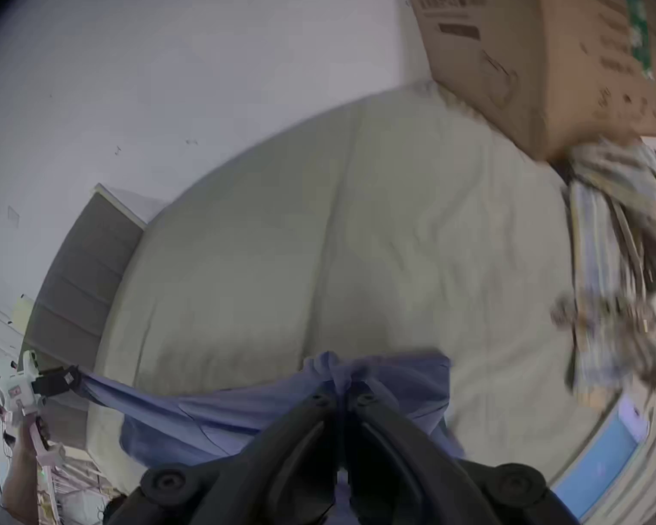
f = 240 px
**In terms of distance to the camera, which is greater: the point at (215, 263) or the point at (327, 334)?**
The point at (215, 263).

**quick check: the point at (540, 230) or the point at (441, 91) closer to cam?**
The point at (540, 230).

**Give the 3D distance separating the point at (469, 257) and the point at (540, 230). No need to be exact.**
12cm.

**In this picture, how far from the camera is the point at (469, 257)? No need to be exact.**
27cm.

**What's the distance from my viewpoint to the point at (275, 436)? No need to be exact.**
6cm.

**distance from camera to the point at (272, 301)? No need to be exact.**
37cm.

**What's the distance between the point at (272, 301) and the point at (441, 91)? No need to be exact.**
75cm.

**The point at (215, 263) to the point at (327, 334), how far? No need to be exact.**
34cm.

